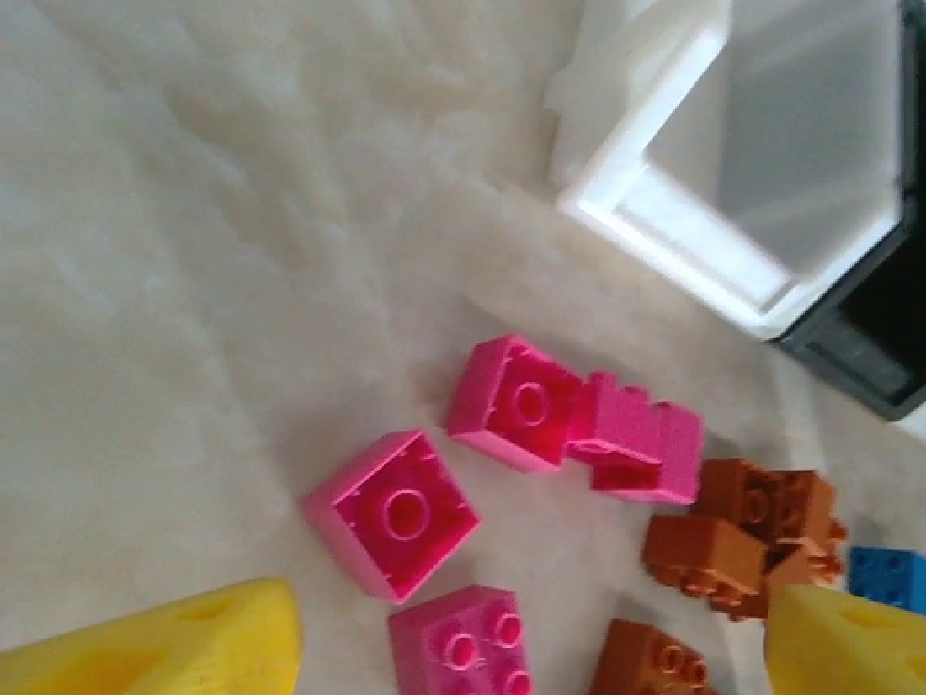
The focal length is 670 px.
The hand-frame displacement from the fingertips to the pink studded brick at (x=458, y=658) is 1 inch to the left, 3 inches down and 2 inches forward.
